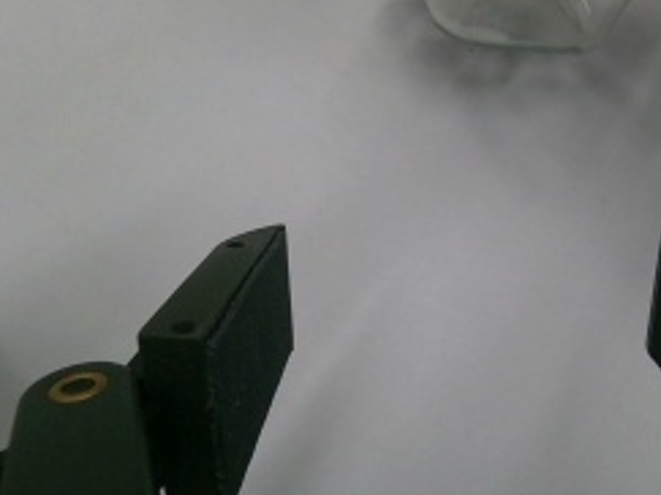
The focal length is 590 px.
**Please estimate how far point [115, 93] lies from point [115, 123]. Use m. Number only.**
0.012

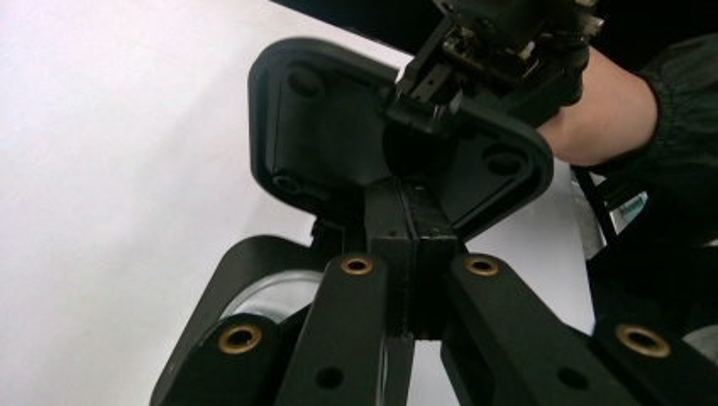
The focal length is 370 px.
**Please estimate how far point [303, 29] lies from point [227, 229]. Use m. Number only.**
0.222

